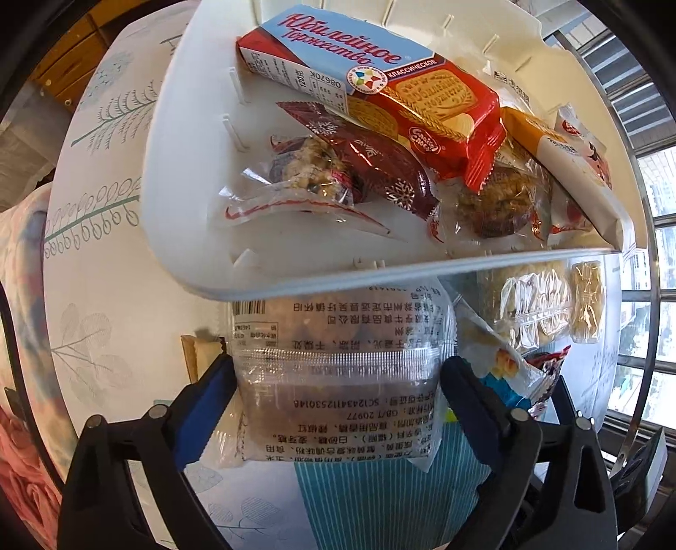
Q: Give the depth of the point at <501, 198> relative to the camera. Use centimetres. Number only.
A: 10.8
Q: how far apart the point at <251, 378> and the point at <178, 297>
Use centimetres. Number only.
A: 6.4
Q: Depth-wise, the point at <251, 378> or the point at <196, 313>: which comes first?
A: point at <251, 378>
